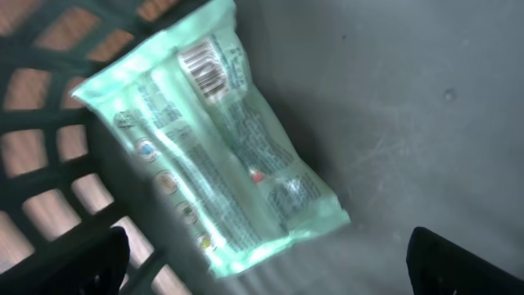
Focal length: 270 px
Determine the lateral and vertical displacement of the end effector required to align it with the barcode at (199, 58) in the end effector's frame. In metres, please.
Left: 0.028 metres, up: 0.056 metres
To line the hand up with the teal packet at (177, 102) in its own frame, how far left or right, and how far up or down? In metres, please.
Left: 0.039 metres, up: 0.037 metres
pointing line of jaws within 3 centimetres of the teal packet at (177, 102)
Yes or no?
No
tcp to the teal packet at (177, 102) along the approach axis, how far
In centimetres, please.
4.8 centimetres
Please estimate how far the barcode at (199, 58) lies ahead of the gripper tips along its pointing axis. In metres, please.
0.053 metres
